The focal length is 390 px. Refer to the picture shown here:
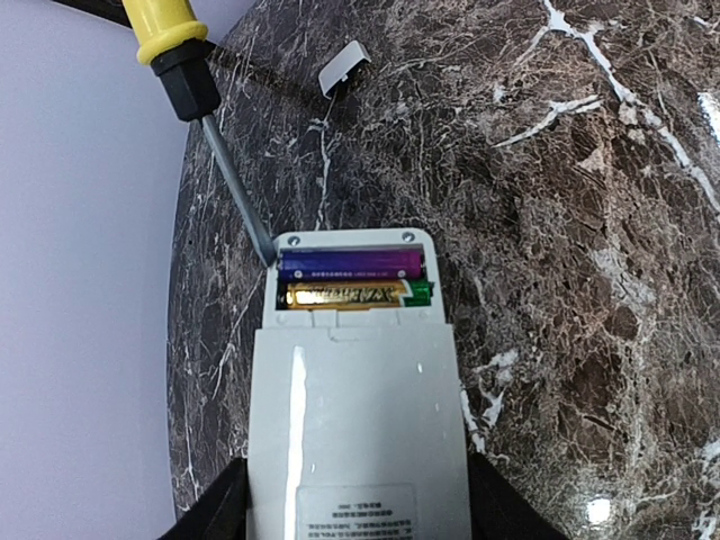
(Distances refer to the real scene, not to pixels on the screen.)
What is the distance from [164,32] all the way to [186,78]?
13mm

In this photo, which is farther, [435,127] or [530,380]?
[435,127]

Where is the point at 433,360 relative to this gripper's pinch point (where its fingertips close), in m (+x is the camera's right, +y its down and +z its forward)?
(0.019, -0.031, 0.005)

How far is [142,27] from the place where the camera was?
6.9 cm

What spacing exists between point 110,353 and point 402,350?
0.566 metres

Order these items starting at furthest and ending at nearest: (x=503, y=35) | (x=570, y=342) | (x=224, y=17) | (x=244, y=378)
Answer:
(x=224, y=17), (x=244, y=378), (x=503, y=35), (x=570, y=342)

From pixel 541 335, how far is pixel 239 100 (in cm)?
49.0

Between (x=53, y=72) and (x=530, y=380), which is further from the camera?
(x=53, y=72)

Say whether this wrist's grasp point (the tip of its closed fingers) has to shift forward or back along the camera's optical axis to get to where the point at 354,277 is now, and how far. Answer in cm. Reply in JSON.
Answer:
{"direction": "forward", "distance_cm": 2.2}

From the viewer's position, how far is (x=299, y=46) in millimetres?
403

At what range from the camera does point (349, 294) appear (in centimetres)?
11.2

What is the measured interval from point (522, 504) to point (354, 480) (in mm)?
39

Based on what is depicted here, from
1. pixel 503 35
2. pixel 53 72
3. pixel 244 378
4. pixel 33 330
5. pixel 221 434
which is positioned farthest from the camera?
pixel 53 72

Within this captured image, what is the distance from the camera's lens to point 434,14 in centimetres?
26.2

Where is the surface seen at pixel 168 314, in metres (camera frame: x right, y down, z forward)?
(-0.282, 0.066, 0.550)

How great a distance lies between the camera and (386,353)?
0.099 meters

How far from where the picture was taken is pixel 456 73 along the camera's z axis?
0.241 metres

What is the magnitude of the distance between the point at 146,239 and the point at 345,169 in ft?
1.437

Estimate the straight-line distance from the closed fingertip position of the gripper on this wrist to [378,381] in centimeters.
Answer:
2.7

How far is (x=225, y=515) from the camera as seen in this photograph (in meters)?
0.071

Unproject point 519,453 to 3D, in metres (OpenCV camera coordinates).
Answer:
(0.089, 0.096, 0.176)

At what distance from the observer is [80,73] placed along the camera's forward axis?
20.66 inches

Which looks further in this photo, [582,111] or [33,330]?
[33,330]

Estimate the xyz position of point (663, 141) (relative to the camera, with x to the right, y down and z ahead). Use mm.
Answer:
(158, -66, 143)

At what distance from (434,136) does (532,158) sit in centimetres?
7.4

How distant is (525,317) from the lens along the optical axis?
188 mm

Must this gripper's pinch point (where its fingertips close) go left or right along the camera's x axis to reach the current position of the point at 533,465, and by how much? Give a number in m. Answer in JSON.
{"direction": "right", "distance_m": 0.093}
